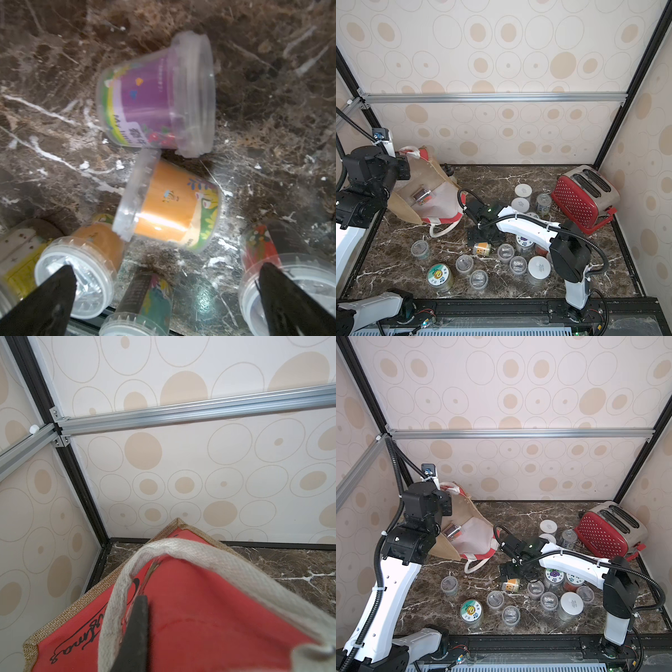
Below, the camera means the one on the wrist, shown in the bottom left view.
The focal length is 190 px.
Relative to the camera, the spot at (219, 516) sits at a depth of 643 millimetres.
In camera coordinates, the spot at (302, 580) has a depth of 567 millimetres.
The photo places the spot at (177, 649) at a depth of 67 millimetres.
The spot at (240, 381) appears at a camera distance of 403 millimetres.
